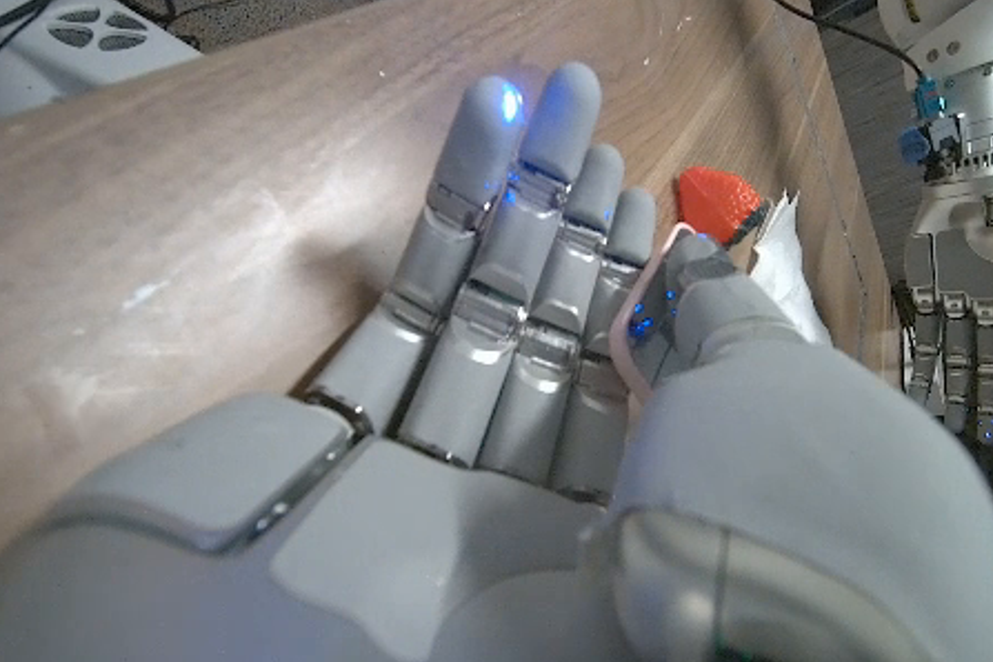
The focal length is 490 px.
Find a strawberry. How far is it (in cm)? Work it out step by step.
Pixel: (720, 196)
Endpoints: (674, 180), (758, 226)
Apparent span = sqrt((758 - 674)**2 + (226 - 180)**2) = 96 px
Actual span ~ 5.2 cm
Distance = focal length * actual span / apparent span = 490 * 5.2 / 96 = 26.5 cm
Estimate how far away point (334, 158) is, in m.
0.136
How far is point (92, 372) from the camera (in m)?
0.094
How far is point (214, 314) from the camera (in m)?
0.110
